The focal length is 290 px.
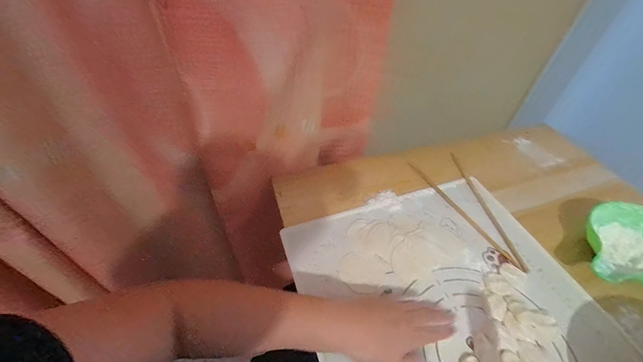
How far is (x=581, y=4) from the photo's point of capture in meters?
0.846

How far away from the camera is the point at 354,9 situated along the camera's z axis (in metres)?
0.463

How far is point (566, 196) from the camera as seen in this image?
0.562 m

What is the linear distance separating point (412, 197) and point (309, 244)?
21.6 cm

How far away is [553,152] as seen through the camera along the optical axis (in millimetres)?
653

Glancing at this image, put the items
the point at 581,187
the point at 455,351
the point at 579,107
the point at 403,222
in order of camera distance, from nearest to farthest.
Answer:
the point at 455,351, the point at 403,222, the point at 581,187, the point at 579,107

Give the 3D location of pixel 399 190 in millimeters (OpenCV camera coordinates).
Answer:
(154, 20, 570)

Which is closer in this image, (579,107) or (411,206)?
(411,206)

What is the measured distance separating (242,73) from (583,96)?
1113 millimetres

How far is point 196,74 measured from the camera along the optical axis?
304 mm

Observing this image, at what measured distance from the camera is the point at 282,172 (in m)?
0.555

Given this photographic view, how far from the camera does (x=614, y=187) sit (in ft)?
1.873

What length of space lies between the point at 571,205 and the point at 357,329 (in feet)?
1.617

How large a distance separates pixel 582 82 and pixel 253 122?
107.9cm

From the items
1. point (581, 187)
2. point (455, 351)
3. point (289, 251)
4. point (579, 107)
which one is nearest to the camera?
point (455, 351)

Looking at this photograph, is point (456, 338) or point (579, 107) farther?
point (579, 107)

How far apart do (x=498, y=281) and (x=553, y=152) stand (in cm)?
40.5

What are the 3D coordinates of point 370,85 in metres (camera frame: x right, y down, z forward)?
(0.101, -0.195, 0.591)

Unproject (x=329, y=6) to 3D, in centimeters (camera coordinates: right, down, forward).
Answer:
(1.3, -26.4, 43.7)

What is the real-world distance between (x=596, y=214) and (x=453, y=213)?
0.762 feet

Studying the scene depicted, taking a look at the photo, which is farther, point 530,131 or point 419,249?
point 530,131

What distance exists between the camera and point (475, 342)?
372mm

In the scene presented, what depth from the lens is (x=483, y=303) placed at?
0.408m
